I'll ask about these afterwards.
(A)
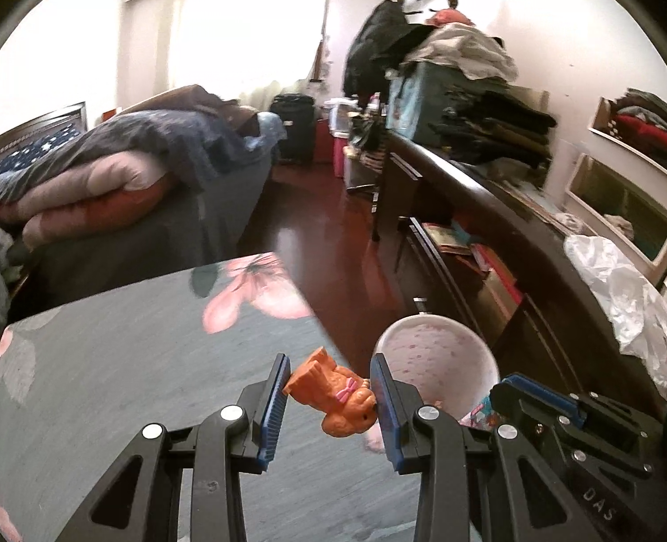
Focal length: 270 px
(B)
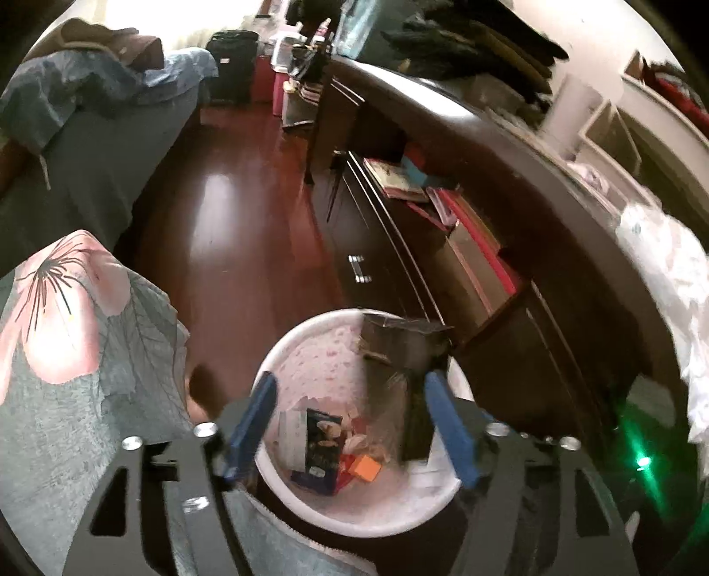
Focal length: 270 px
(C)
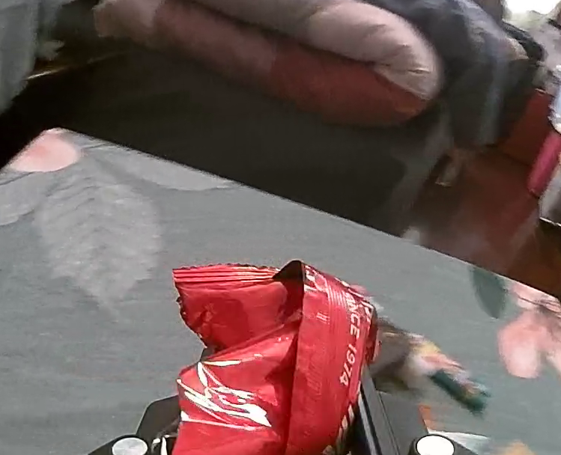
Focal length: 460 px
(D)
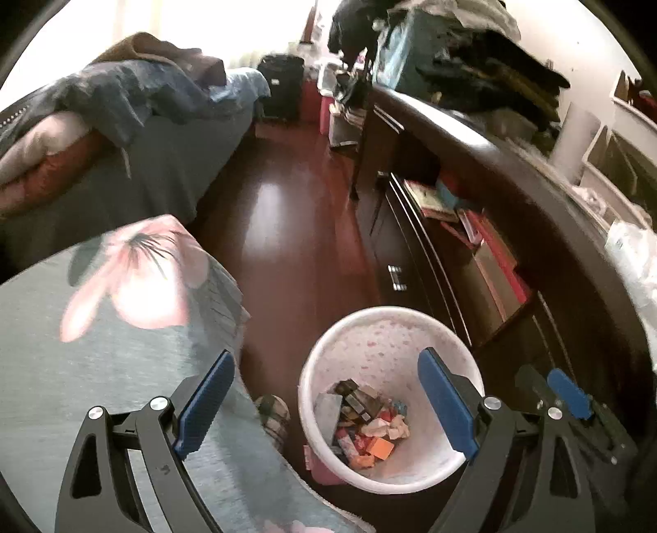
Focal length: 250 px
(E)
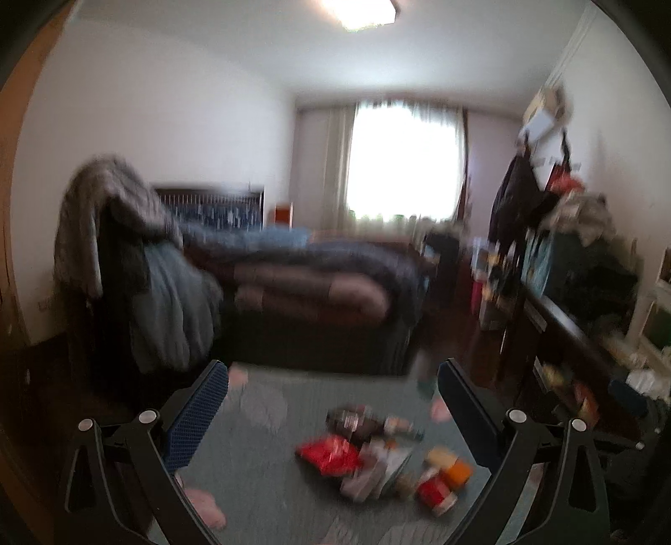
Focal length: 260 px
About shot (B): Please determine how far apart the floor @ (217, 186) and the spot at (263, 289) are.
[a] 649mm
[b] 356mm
[a] 649mm

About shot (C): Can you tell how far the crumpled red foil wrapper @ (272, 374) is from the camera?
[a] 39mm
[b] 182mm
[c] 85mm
[c] 85mm

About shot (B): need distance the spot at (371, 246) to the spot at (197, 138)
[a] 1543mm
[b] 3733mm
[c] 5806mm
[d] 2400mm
[a] 1543mm

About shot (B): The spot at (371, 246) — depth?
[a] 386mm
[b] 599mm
[b] 599mm

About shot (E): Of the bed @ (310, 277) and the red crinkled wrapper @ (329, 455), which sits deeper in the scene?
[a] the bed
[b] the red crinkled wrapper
[a] the bed

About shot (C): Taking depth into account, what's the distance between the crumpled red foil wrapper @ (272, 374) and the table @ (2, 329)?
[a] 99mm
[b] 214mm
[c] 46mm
[b] 214mm

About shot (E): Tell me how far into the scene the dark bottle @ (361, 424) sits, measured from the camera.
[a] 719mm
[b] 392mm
[b] 392mm

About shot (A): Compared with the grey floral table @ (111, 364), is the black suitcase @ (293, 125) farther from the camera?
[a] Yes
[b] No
[a] Yes

